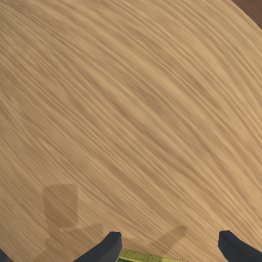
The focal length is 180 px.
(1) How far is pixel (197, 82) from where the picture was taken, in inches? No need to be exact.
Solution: Roughly 6 in
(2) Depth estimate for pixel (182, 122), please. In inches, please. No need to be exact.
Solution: Roughly 6 in
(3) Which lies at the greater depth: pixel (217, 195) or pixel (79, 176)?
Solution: Pixel (79, 176)
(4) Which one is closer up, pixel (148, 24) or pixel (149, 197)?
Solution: Pixel (148, 24)
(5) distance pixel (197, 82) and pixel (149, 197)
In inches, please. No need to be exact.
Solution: Roughly 5 in
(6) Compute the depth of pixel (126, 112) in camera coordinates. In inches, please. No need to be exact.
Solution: Roughly 7 in
